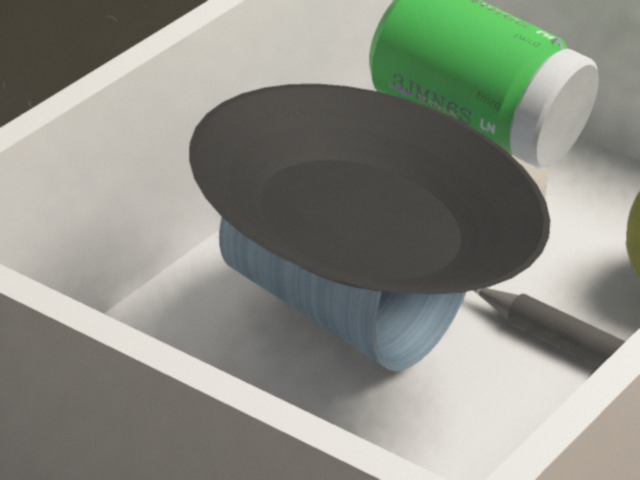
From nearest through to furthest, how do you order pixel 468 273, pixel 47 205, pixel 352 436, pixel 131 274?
1. pixel 352 436
2. pixel 468 273
3. pixel 47 205
4. pixel 131 274

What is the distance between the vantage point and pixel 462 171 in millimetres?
903

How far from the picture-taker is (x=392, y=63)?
3.192 feet

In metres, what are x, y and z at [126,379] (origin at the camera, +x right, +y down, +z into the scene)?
(-0.071, 0.051, 0.768)

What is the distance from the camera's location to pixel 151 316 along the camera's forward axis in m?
0.972

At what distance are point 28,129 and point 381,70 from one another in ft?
0.595

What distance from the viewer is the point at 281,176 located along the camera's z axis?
34.80 inches

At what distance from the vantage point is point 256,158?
882mm

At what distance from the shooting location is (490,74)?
3.110 ft

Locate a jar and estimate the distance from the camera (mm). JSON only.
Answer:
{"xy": [486, 74], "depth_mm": 949}

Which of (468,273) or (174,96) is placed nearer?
(468,273)

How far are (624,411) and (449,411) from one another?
0.566 feet

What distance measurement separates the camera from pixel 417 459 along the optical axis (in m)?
0.889

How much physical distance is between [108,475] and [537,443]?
18.0 cm

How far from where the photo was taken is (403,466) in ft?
2.329

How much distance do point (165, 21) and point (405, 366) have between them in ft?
1.152

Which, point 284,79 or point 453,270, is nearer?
point 453,270

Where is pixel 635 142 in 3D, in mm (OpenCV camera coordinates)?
(162, -50, 1075)
